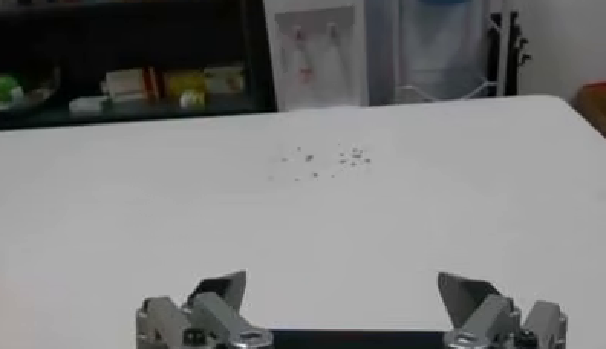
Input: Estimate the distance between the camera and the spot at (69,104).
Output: It's roughly 1.885 m from the lens.
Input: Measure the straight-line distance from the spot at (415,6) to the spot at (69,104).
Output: Close to 1.314 m.
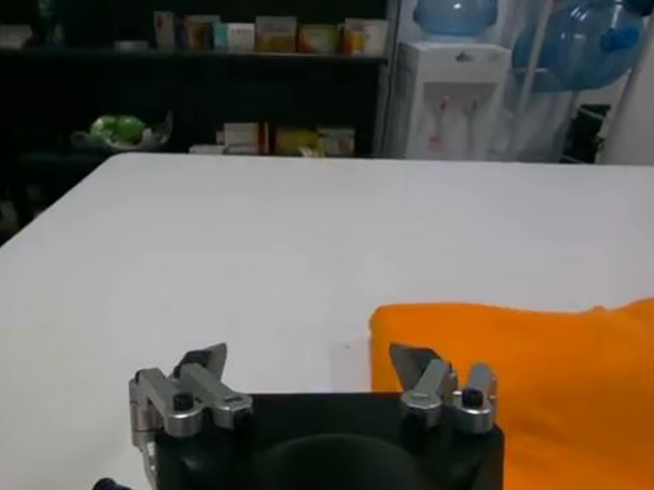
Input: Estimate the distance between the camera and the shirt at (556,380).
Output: It's roughly 0.276 m from the lens.
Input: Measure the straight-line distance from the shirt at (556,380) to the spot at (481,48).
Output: Close to 1.369 m.
